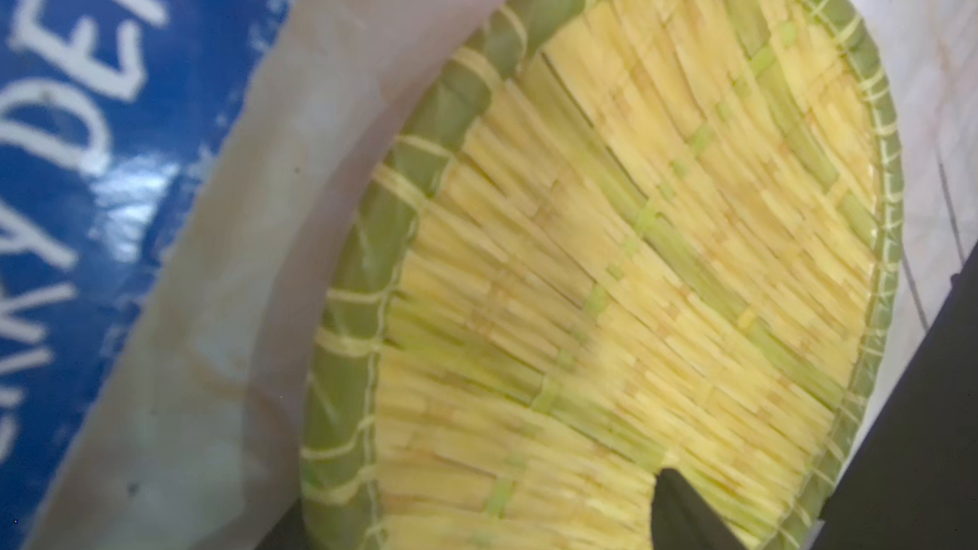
Suppose the picture is shown in a mirror. Does the blue book then appear on the right? yes
If the gripper moved a little to the left in this view, would it get closer to the blue book? yes
